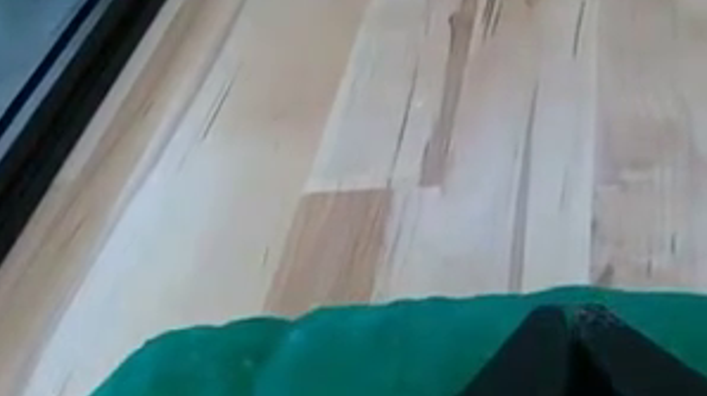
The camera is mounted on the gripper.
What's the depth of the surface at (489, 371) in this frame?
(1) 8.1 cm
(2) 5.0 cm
1
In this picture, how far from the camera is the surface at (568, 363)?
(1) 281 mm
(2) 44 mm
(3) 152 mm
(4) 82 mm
4
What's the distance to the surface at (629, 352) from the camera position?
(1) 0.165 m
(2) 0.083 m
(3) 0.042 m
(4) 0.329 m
2
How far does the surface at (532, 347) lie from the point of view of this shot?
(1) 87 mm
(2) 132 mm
1
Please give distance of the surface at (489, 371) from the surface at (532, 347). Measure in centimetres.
0.9 cm
